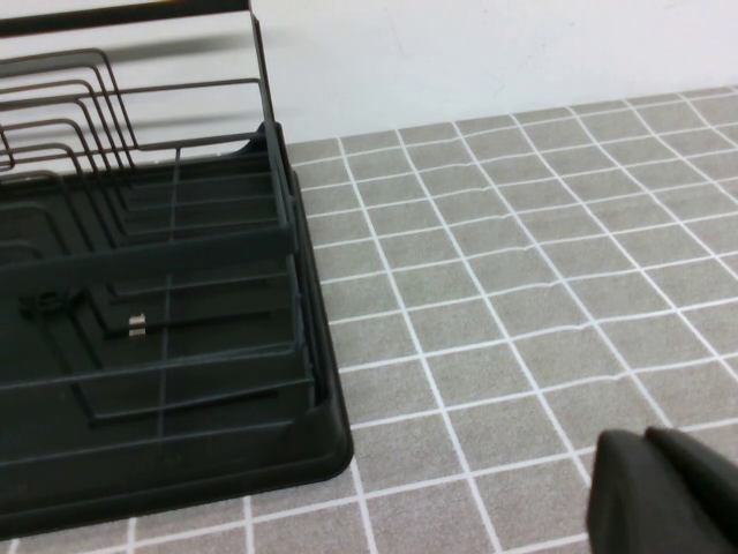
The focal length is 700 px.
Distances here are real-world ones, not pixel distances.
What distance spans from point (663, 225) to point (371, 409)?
0.197 meters

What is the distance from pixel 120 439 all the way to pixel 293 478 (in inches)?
2.60

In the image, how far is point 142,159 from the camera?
0.452m

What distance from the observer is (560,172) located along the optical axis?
0.420 m

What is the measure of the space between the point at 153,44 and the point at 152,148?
62 mm

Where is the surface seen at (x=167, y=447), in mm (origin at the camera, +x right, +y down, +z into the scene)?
(-68, 53, 240)

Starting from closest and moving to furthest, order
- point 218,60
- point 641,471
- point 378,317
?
point 641,471
point 378,317
point 218,60

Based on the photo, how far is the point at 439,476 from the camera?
25.2cm

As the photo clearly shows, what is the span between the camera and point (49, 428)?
0.265 meters

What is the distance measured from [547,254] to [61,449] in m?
0.238

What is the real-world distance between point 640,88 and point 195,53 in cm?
30.4

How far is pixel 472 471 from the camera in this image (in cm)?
25.3

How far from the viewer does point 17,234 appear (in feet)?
1.300

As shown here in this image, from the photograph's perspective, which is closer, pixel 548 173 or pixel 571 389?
pixel 571 389

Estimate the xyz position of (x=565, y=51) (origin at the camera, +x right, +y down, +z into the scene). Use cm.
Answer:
(13.1, -15.9, 46.6)

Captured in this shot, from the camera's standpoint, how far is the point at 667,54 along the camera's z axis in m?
0.483

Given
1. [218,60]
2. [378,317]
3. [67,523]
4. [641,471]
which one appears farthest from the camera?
[218,60]

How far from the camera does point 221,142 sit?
43.3cm

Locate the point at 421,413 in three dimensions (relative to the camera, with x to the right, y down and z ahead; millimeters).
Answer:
(22, 48, 276)

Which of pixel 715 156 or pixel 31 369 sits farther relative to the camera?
pixel 715 156

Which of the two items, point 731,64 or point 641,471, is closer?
point 641,471

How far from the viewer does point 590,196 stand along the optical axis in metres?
0.396

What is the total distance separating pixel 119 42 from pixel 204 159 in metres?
0.082
